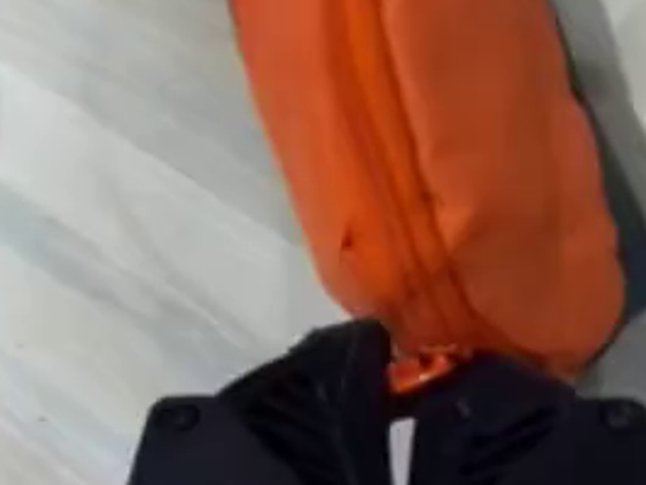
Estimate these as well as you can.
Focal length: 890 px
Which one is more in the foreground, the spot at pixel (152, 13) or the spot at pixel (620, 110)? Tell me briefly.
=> The spot at pixel (620, 110).
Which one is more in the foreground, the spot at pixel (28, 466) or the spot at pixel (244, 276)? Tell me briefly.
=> The spot at pixel (244, 276).
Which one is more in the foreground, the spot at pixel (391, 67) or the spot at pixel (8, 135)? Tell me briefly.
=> The spot at pixel (391, 67).
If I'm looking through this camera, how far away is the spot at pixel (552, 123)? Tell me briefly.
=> Looks like 21.0 centimetres.
